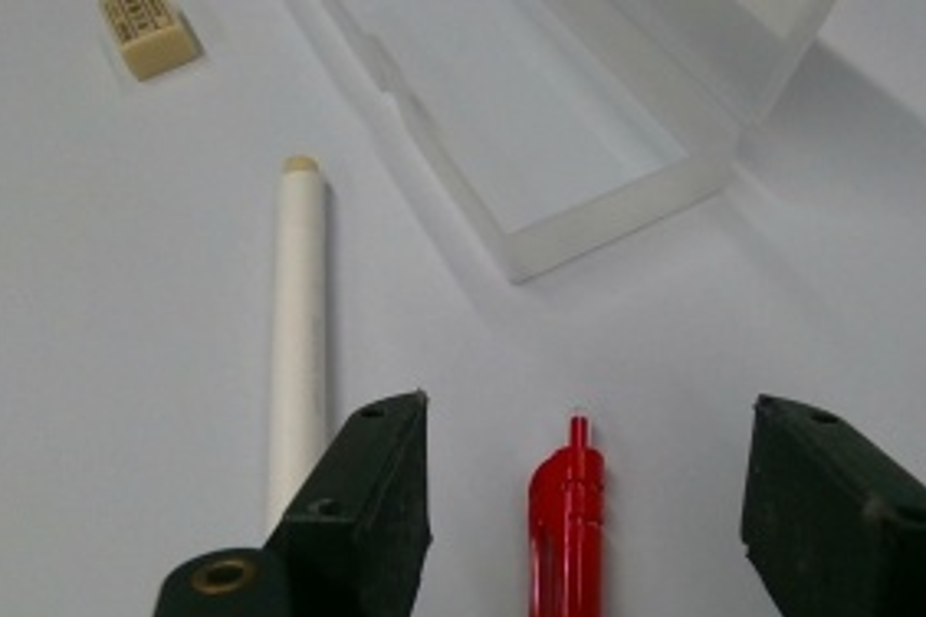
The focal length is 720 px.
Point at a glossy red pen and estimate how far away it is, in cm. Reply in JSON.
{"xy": [569, 559], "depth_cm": 14.4}
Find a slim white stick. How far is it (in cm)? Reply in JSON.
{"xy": [300, 313], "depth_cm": 17.9}
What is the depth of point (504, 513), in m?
0.158
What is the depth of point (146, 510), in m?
0.166
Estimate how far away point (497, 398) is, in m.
0.173
